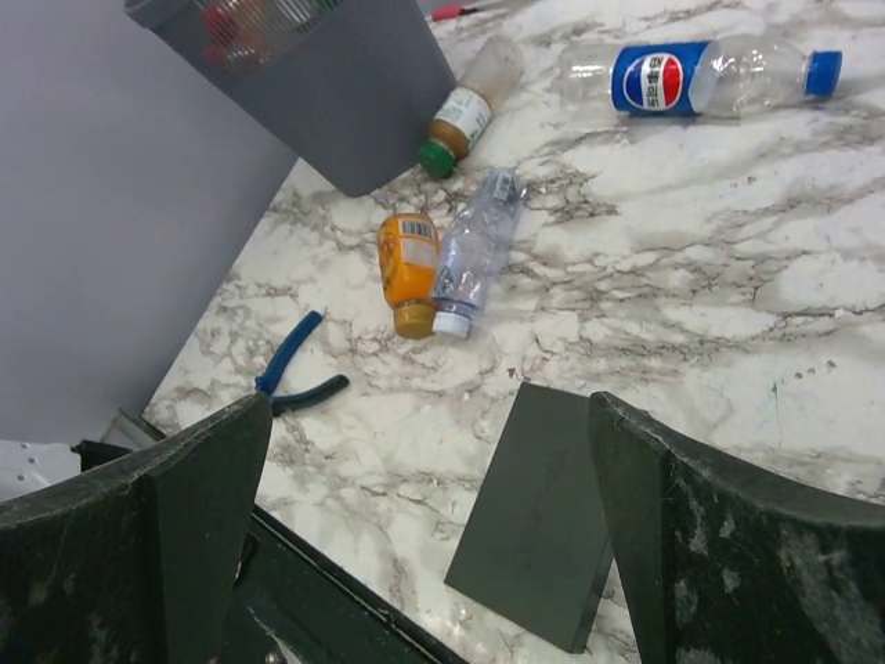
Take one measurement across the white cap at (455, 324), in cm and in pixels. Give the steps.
True size ≈ 3.2 cm
Edge pixels: (434, 320), (469, 328)
Size in the image = √((469 - 434)² + (328 - 320)²) = 36 px
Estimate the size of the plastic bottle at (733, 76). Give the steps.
True size ≈ 23.7 cm
Edge pixels: (559, 76), (838, 76)
Size in the image = 838 - 559 = 279 px
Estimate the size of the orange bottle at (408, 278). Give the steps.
True size ≈ 12.0 cm
Edge pixels: (408, 215), (408, 338)
Size in the image = 338 - 215 = 123 px
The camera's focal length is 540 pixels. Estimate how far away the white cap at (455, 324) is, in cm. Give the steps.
Distance = focal length · true size / size in the image = 540 · 3.2 / 36 = 48.0 cm
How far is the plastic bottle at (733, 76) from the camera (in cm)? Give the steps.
Distance = focal length · true size / size in the image = 540 · 23.7 / 279 = 45.9 cm
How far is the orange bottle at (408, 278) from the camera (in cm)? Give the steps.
Distance = focal length · true size / size in the image = 540 · 12.0 / 123 = 52.7 cm
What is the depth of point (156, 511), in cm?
9.3
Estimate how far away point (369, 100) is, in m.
0.583
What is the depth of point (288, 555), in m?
0.496
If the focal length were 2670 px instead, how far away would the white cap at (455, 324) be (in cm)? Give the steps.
Distance = focal length · true size / size in the image = 2670 · 3.2 / 36 = 237.3 cm
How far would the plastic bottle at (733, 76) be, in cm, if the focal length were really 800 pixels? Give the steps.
Distance = focal length · true size / size in the image = 800 · 23.7 / 279 = 68.0 cm
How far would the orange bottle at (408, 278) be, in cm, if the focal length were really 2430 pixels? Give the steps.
Distance = focal length · true size / size in the image = 2430 · 12.0 / 123 = 237.1 cm
